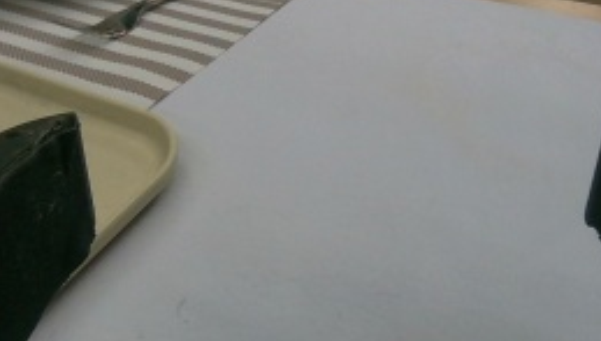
The Euclidean distance from the surface at [335, 265] to the surface at [527, 198] measures 0.094 metres.
Seen from the camera, the surface at [483, 84] lies at a depth of 0.289 metres.
The direct distance between the surface at [184, 73] and the surface at [576, 91] works out to 0.226 metres.
